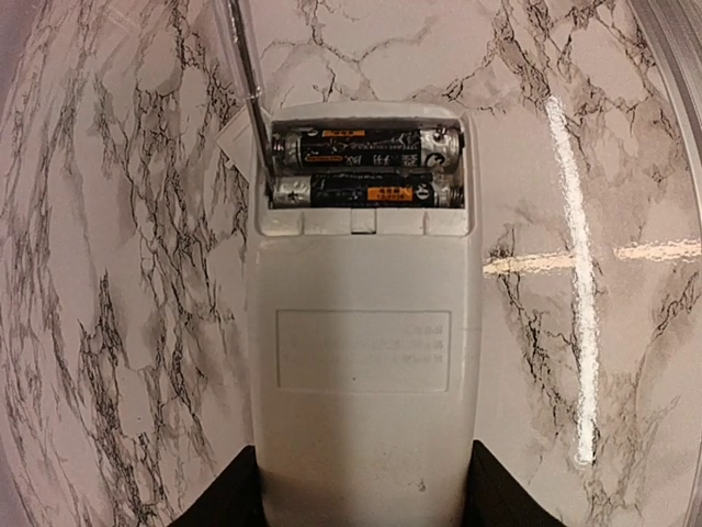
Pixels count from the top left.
What's the 3D distance the white remote control near (362, 363) to point (330, 340)? Answer: Close to 0.008 m.
From where this photo was taken, how far away is the white remote control near (362, 363)? Answer: Depth: 0.077 m.
Point (353, 20) is how far from the camera? Answer: Depth: 0.191 m.
what depth is point (461, 404) at Answer: That's 0.077 m.
Please report the distance between the lens and point (229, 210). Answer: Roughly 0.205 m from the viewpoint.
